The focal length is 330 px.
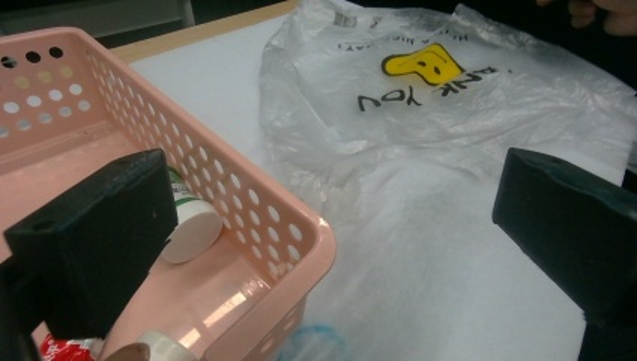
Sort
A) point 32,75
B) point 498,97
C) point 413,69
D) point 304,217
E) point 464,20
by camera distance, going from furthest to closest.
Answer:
1. point 464,20
2. point 413,69
3. point 498,97
4. point 32,75
5. point 304,217

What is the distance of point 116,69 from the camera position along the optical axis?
0.740 feet

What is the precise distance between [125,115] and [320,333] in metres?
0.221

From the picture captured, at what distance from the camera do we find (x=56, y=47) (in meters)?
0.256

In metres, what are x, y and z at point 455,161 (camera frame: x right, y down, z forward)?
(0.126, -0.018, 0.298)

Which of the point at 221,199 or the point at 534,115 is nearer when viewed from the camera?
the point at 221,199

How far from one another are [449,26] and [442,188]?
0.360m

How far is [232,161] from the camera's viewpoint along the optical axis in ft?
0.535

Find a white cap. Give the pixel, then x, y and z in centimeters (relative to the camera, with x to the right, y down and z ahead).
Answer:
(191, 232), at (-7.6, 3.0, 19.3)

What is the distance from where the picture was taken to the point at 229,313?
18.8 cm

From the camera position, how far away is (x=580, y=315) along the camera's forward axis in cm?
20.2

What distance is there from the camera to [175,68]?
391mm

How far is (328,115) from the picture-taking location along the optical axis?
1.109 ft

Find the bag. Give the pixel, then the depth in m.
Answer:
(451, 113), 0.357 m

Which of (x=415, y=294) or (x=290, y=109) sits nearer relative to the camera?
(x=415, y=294)

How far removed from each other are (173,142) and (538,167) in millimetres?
198

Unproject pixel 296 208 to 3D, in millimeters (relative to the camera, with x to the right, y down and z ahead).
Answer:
(-10, 12, 142)

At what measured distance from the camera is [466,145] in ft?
1.041

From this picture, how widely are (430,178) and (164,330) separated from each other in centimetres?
22.5
